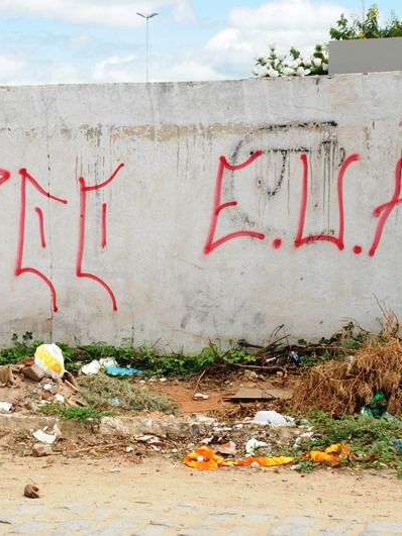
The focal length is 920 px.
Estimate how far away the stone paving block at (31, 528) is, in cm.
436.3
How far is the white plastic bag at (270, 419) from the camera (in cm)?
625.4
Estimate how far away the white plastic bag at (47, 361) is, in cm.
736.3
